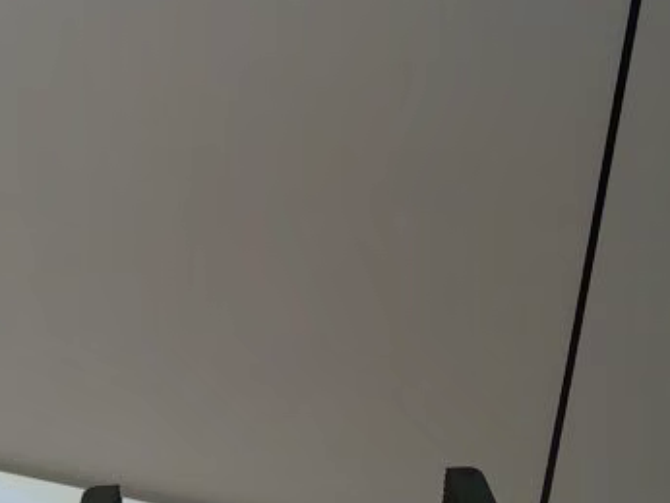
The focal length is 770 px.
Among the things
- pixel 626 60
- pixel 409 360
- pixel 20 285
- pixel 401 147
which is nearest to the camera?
pixel 626 60

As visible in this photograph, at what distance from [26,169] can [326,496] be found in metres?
0.264

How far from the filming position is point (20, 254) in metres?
0.452

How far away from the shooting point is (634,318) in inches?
14.84

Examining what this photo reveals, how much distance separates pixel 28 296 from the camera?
461 mm

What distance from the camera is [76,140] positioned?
416 millimetres

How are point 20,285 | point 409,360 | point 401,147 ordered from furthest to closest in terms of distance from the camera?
point 20,285
point 409,360
point 401,147

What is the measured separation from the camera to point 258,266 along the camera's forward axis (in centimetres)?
41.6

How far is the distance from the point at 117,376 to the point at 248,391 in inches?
3.46

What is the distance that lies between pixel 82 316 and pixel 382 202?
0.202 meters

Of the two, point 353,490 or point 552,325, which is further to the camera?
point 353,490

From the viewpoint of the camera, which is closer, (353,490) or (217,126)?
(217,126)

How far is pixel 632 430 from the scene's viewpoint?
0.396m

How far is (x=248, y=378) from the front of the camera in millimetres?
442

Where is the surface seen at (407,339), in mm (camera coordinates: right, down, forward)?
(38, 47, 410)

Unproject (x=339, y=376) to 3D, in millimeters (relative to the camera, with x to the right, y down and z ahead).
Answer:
(2, 70, 427)

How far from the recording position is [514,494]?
1.396 ft

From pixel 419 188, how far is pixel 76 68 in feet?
0.628

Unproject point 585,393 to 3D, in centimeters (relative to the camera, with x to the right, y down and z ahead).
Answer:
(12.7, 7.3, 39.6)

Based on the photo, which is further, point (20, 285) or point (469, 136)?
point (20, 285)

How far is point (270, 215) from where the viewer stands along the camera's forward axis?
0.405m

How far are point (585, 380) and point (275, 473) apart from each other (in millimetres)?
189

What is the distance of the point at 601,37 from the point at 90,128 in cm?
25.7
